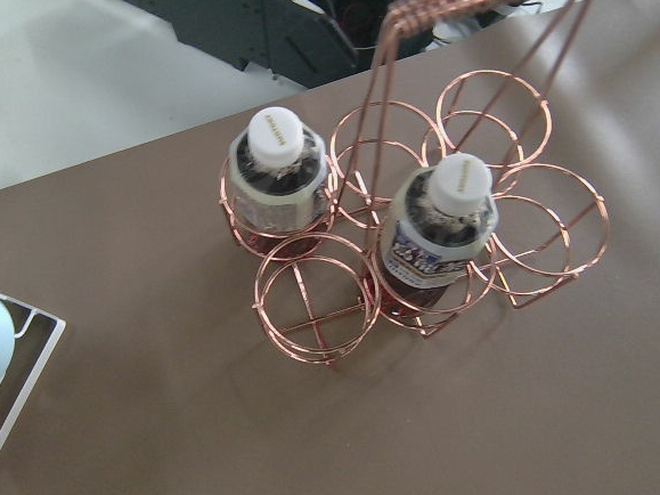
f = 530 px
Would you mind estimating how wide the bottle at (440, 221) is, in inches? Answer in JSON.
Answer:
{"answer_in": 2.3}
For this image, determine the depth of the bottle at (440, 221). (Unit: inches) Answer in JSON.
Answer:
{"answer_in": 11.7}
